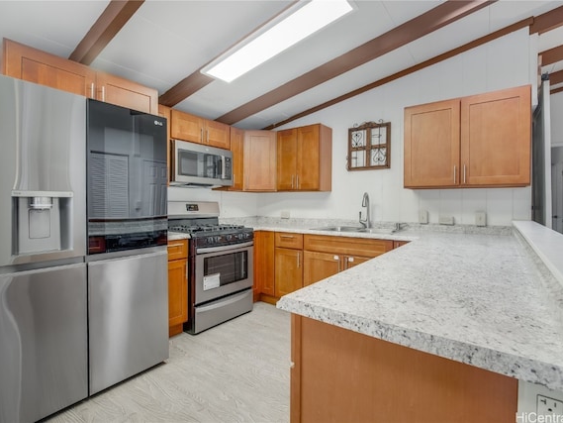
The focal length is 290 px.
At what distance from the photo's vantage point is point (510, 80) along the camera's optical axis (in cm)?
270

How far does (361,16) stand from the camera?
2.30 m

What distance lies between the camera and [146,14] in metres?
1.94

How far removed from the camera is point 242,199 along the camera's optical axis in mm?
4122

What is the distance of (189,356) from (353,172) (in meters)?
2.61

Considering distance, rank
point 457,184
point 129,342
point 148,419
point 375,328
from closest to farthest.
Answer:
point 375,328 → point 148,419 → point 129,342 → point 457,184

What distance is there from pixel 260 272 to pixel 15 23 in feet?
9.70

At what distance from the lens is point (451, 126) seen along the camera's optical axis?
8.38 ft

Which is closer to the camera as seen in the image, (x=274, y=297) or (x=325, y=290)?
(x=325, y=290)

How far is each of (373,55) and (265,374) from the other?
2811 millimetres

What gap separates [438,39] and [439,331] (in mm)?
3030

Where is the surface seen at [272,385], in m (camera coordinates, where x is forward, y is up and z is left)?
(1.95, -1.16, 0.06)

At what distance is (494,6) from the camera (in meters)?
2.40

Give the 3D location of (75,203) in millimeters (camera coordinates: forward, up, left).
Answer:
(1706, 46, 1200)

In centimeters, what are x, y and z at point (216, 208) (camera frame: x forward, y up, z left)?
(366, 4, 81)

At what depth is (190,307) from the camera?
273 cm

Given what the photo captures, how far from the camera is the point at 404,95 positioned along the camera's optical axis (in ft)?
10.7

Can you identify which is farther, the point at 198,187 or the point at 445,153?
the point at 198,187

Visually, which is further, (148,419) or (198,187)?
(198,187)

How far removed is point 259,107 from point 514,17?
246cm

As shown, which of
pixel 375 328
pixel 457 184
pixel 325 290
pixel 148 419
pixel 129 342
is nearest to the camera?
pixel 375 328

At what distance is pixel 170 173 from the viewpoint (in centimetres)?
293

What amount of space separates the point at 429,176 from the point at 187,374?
101 inches
